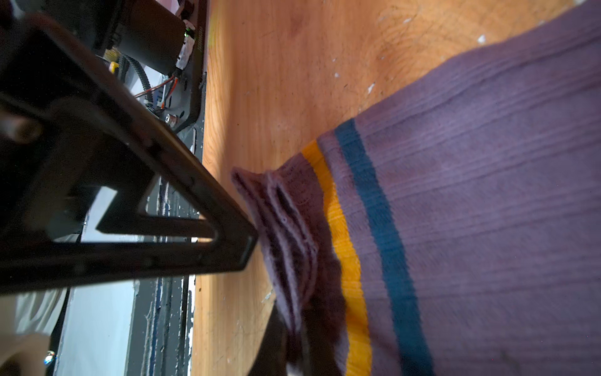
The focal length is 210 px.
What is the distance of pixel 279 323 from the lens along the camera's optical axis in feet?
0.239

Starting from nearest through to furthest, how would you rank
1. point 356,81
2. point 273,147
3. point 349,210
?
point 349,210, point 356,81, point 273,147

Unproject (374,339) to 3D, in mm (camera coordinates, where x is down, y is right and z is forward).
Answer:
(51, 28, 73)

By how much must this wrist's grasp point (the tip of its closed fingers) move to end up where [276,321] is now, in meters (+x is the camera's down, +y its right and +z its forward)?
(-0.004, -0.005, -0.021)

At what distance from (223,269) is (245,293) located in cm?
6.2

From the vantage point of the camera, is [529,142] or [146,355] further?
[146,355]

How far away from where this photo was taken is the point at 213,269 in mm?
73

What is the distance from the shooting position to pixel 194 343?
5.78 inches

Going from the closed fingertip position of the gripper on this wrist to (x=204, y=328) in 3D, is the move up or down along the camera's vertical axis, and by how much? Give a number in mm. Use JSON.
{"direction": "down", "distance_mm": 43}

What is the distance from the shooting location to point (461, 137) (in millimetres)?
66

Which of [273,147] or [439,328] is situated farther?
[273,147]

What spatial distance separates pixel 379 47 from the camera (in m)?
0.102

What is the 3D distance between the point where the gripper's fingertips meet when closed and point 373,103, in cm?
9.3

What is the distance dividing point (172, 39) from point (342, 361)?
297 mm

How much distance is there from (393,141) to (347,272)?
0.051m

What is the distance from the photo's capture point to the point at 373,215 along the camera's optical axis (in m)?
0.078

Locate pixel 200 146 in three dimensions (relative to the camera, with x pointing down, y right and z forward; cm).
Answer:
(-3.1, -8.9, 20.0)

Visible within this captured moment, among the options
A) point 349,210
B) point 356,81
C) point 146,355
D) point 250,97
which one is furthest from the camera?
point 146,355

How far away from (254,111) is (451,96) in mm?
119

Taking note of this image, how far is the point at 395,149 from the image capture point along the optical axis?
7.8 centimetres

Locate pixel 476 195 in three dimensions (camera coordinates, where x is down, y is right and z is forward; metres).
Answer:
(0.004, 0.054, 0.062)

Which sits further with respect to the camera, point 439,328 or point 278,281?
point 278,281

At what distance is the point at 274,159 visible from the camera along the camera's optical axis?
13.2cm

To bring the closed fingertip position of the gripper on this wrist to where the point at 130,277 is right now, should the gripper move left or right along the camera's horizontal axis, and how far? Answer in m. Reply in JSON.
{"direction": "left", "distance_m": 0.047}

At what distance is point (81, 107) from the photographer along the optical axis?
0.178ft

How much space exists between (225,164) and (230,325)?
0.103 metres

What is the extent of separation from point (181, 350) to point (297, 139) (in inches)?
6.88
